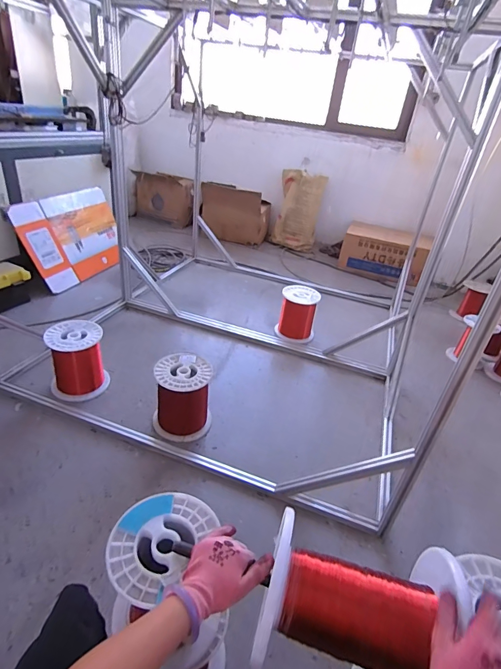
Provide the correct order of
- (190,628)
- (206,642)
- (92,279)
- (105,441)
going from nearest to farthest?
1. (190,628)
2. (206,642)
3. (105,441)
4. (92,279)

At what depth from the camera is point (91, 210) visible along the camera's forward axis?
234.7 centimetres

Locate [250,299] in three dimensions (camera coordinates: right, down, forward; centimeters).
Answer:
(-0.1, -20.5, 221.7)

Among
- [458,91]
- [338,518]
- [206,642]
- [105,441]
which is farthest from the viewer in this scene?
[458,91]

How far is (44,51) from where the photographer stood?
2088mm

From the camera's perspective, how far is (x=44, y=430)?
4.136ft

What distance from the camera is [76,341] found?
1.327 meters

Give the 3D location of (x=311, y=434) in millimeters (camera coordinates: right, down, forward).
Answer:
(229, 378, 1418)

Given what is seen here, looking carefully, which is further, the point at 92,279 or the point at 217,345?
the point at 92,279

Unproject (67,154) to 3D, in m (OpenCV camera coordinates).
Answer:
(-1.043, -1.029, 2.142)

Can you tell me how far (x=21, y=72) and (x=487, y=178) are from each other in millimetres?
2672

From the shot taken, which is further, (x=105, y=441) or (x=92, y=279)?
(x=92, y=279)

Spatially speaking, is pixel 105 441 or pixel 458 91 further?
pixel 458 91

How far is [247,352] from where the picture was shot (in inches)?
69.88

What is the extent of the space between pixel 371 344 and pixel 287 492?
91.1cm

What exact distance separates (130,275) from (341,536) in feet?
5.228

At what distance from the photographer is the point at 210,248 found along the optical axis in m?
2.599

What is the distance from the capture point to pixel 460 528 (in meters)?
1.150

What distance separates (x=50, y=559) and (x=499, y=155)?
2725 mm

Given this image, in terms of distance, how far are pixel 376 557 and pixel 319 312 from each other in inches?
52.58

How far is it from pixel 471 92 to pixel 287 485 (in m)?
1.893

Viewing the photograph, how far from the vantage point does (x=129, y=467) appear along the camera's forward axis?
1183 millimetres

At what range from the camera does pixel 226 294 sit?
2235mm
